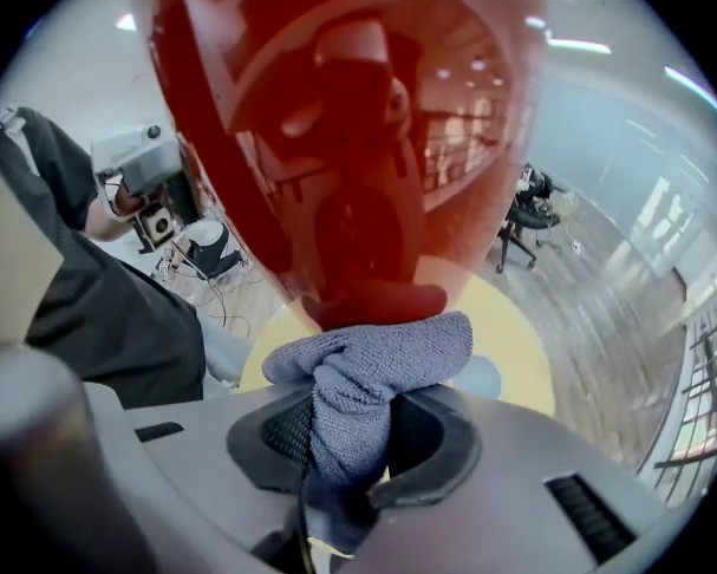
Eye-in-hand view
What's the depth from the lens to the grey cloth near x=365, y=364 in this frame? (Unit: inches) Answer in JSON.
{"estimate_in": 2.7}
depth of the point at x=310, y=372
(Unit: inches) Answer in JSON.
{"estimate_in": 3.4}
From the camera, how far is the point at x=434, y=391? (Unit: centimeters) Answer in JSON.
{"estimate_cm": 7.7}
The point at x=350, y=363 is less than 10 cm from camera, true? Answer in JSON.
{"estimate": true}
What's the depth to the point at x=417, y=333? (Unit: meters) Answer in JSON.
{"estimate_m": 0.074}
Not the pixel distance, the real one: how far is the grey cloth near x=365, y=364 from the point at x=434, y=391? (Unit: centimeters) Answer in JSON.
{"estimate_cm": 4.0}
